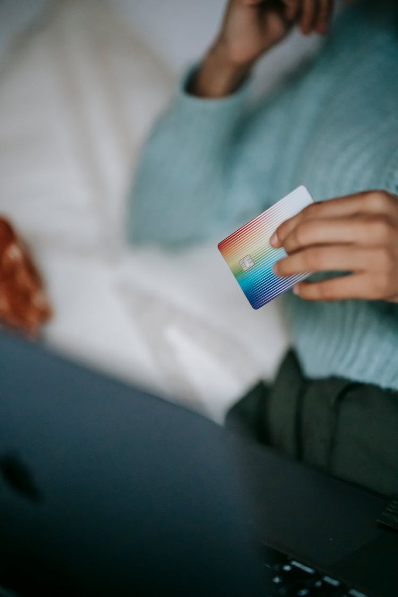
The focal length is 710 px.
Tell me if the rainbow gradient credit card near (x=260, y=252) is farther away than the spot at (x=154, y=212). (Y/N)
N

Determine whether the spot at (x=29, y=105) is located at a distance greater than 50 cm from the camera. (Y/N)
Y

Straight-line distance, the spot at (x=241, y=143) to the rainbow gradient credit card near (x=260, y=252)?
20 cm

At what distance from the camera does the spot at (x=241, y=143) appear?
67 cm

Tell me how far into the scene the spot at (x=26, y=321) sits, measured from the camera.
70 cm

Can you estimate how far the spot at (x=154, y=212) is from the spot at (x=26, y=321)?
17 cm

